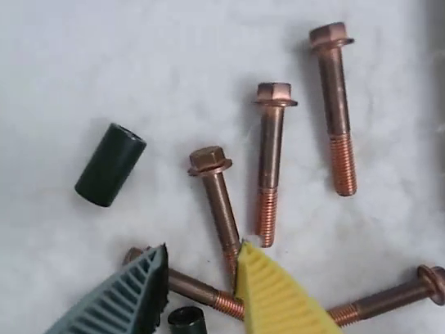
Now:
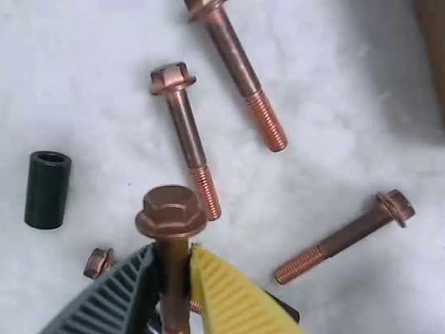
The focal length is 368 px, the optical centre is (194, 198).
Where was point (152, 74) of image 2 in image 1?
[261, 85]
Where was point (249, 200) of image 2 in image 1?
[300, 238]
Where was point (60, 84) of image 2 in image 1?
[163, 71]
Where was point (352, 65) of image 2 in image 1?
[427, 139]
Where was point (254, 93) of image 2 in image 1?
[343, 134]
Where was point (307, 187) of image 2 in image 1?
[359, 241]
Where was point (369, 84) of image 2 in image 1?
[437, 160]
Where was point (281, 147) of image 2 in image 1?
[350, 193]
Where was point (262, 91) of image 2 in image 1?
[350, 135]
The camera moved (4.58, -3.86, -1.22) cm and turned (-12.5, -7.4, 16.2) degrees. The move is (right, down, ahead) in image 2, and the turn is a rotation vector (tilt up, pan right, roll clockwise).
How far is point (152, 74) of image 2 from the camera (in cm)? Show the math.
Match in image 1: (261, 85)
Lens distortion: small
Corrected for the turn = (261, 85) rotated by (12.5, 7.4, -16.2) degrees = (269, -39)
Parallax in x = 269 - 152 = 117 px
Pixels from centre = 269 - 194 = 75 px
Depth = (focal length · move right - pixels from centre · move ahead) / parallax = (368 · 4.58 - 75 · (-1.22)) / 117 = (1685.44 - (-91.5)) / 117 = 1776.94 / 117 = 15.2 cm
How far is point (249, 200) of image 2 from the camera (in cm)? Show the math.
Match in image 1: (300, 238)
Lens distortion: small
Corrected for the turn = (300, 238) rotated by (12.5, 7.4, -16.2) degrees = (350, 118)
Parallax in x = 350 - 249 = 101 px
Pixels from centre = 350 - 194 = 156 px
Depth = (focal length · move right - pixels from centre · move ahead) / parallax = (368 · 4.58 - 156 · (-1.22)) / 101 = (1685.44 - (-190.32)) / 101 = 1875.76 / 101 = 18.6 cm
